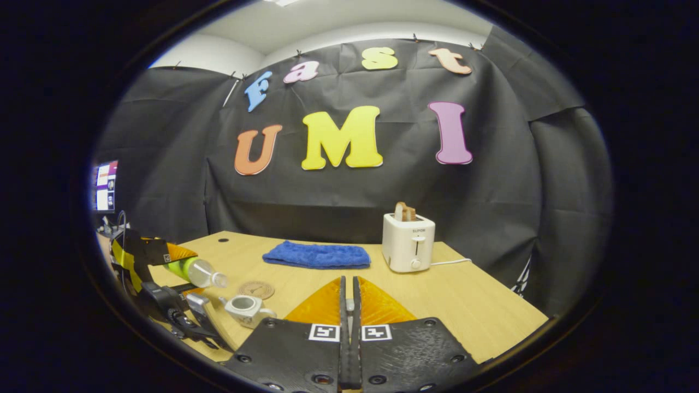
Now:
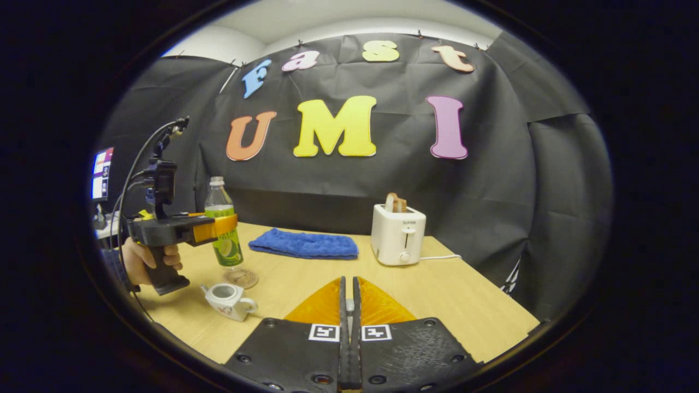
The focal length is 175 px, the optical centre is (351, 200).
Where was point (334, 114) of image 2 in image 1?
[339, 126]
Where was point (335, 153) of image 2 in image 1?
[343, 164]
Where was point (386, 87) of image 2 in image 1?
[388, 95]
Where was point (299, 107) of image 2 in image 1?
[304, 120]
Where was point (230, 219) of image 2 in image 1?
moved
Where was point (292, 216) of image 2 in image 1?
[304, 228]
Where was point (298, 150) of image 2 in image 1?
[307, 164]
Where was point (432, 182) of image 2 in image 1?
[440, 189]
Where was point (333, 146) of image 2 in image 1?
[340, 157]
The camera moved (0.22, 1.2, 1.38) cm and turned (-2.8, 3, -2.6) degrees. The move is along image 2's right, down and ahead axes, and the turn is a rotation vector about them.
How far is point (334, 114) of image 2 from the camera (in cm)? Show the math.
In image 1: (339, 126)
Lens distortion: too large to triangulate
Estimated depth ~ 67.3 cm
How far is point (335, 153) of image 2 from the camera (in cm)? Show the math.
In image 1: (343, 164)
Lens distortion: too large to triangulate
Estimated depth ~ 67.7 cm
